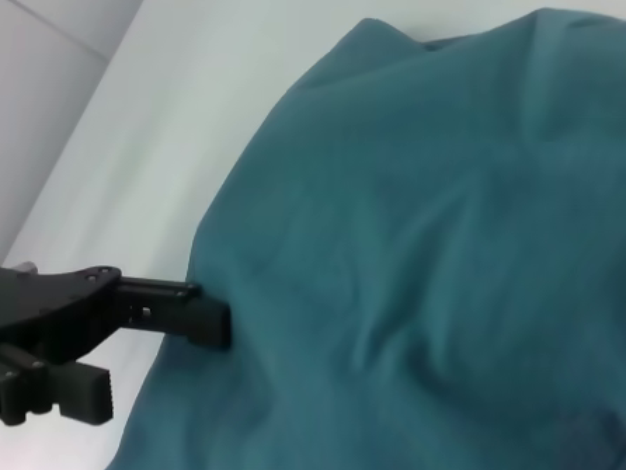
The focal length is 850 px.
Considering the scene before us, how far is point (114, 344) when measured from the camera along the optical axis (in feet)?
1.719

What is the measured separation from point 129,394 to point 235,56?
240 mm

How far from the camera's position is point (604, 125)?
0.907 ft

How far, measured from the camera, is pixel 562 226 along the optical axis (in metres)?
0.266

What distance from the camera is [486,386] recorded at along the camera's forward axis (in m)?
0.259

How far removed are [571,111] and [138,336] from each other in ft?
1.006

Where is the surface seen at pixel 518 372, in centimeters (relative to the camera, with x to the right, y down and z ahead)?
(6.1, 4.1, 25.5)

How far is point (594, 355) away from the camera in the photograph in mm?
239

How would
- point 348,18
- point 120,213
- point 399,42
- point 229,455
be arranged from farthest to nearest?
point 120,213
point 348,18
point 399,42
point 229,455

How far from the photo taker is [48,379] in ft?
0.946

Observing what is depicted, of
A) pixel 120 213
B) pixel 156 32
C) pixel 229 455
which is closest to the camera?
pixel 229 455

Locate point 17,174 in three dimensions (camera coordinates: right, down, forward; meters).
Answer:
(-0.295, -0.060, 0.847)

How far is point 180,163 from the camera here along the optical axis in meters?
0.573

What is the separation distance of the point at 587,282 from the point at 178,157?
377mm

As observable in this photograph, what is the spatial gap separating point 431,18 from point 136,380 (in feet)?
0.837

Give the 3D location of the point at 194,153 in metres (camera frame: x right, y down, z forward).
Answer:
(-0.079, -0.054, 0.561)

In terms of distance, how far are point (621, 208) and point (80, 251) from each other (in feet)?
1.559

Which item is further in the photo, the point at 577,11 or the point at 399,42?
the point at 399,42

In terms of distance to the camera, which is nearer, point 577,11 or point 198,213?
point 577,11

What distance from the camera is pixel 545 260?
26.5cm

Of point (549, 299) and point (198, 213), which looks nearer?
point (549, 299)

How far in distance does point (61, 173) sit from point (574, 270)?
2.010 feet

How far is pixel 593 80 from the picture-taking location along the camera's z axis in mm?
290
